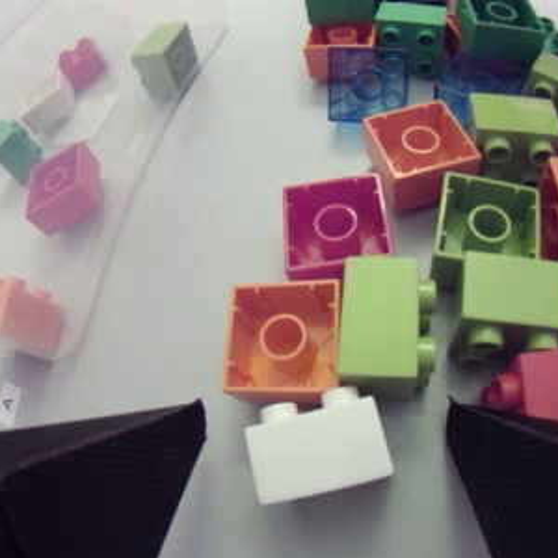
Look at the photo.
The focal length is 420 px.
(1) What is the longest dimension of the white brick?
a. 0.6 inches
b. 2.5 inches
c. 1.2 inches
Solution: c. 1.2 inches
(2) Tell me the distance from the camera to the white brick.
a. 3.6 inches
b. 6.0 inches
c. 9.9 inches
Solution: a. 3.6 inches
